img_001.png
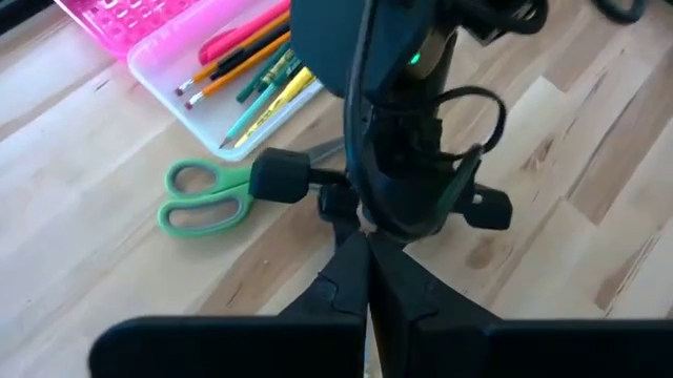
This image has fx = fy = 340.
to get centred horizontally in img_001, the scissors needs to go right.
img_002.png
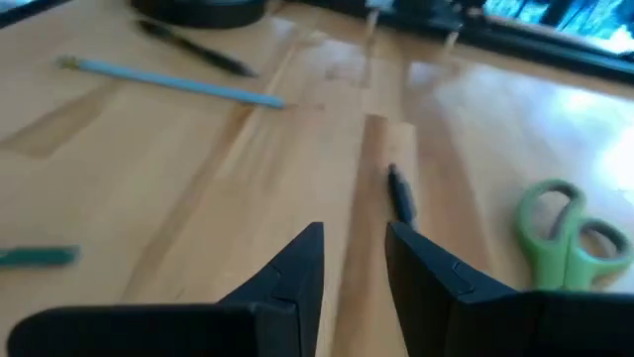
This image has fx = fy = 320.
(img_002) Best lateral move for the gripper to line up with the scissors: right.
